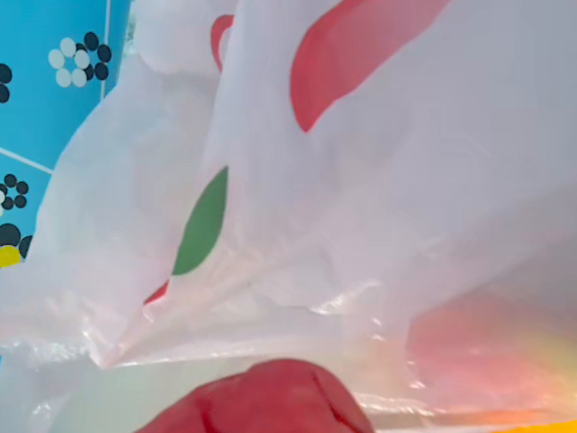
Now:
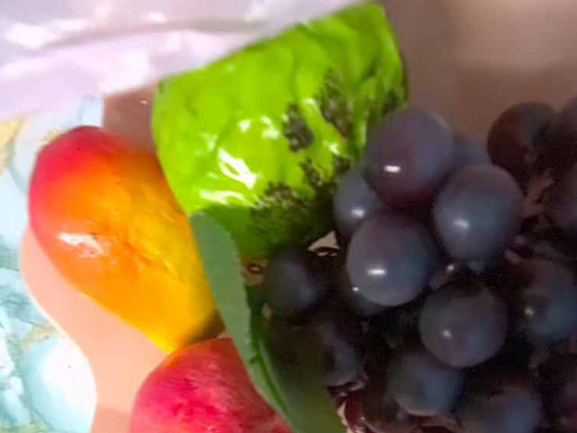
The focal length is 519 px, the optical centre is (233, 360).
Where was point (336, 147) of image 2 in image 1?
out of view
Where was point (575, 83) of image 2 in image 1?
out of view
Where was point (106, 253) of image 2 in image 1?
out of view
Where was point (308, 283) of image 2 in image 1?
out of view
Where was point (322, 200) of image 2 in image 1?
out of view
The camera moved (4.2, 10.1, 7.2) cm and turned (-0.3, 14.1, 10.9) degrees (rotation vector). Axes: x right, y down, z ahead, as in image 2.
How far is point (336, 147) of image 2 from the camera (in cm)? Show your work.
In image 1: out of view, so can't triangulate
Depth ≈ 12.2 cm
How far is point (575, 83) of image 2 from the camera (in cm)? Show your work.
In image 1: out of view, so can't triangulate
Depth ≈ 13.5 cm
